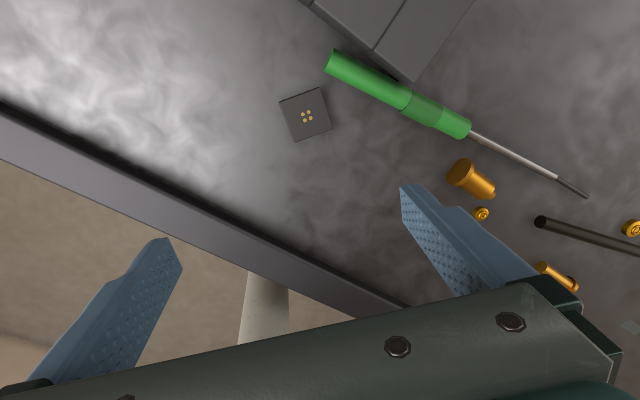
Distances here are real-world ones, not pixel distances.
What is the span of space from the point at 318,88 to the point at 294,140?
0.09 m

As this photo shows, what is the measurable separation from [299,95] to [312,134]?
6.5 centimetres

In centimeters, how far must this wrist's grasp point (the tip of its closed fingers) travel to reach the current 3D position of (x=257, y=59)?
40.7

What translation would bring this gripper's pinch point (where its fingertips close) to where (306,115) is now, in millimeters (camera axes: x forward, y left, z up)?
(356, 7, 151)

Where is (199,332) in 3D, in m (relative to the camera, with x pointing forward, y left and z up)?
(1.686, 0.649, -0.714)

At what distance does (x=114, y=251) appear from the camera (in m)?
1.44

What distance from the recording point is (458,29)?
0.49 meters

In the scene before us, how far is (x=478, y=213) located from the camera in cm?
62.4

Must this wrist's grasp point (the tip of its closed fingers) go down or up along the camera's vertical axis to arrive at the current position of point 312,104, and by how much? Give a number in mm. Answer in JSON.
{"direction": "up", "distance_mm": 167}

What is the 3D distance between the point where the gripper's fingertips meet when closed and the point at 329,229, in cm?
46.7

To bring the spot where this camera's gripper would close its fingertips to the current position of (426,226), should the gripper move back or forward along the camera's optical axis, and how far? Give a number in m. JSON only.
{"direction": "back", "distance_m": 0.033}

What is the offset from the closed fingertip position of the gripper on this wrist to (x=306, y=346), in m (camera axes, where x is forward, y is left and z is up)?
(-0.092, -0.013, -0.014)

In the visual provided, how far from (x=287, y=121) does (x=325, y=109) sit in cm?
6.5

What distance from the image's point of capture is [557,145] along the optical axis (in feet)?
1.96

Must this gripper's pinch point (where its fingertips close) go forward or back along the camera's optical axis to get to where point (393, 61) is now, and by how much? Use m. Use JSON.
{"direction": "forward", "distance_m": 0.289}

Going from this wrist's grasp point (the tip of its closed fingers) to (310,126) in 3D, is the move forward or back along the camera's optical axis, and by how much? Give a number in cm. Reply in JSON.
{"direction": "forward", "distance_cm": 36.4}

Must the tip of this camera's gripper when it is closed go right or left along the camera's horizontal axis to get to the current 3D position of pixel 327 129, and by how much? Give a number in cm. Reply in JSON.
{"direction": "right", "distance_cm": 2.8}

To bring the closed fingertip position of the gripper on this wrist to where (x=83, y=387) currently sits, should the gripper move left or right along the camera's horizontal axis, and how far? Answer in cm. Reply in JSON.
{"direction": "left", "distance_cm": 3.1}

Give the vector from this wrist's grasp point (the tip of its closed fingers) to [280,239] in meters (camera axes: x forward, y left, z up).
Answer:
(0.460, 0.062, -0.063)

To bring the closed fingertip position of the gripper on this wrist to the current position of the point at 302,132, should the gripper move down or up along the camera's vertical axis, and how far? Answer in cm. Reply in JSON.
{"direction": "up", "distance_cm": 12.6}
